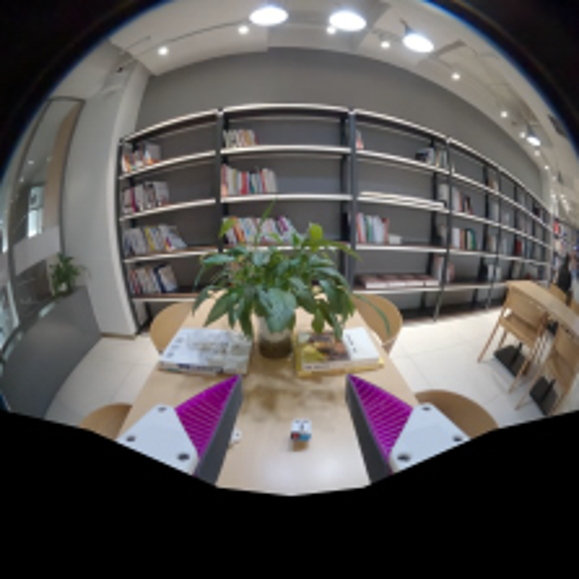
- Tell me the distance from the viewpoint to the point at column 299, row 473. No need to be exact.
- Maybe 29 cm.
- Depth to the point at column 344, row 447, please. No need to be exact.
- Looks like 34 cm.
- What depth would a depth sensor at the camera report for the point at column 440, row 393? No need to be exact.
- 45 cm.
